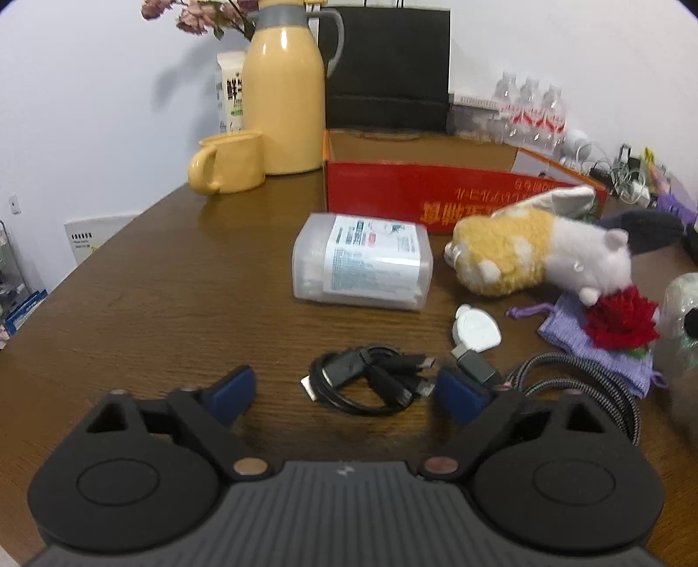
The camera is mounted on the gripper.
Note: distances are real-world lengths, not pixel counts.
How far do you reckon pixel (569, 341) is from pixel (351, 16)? about 0.628 meters
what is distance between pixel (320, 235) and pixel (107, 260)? about 0.245 meters
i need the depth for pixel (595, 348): about 0.158 meters
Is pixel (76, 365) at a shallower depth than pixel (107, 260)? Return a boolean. true
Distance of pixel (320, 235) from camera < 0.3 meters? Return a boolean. true
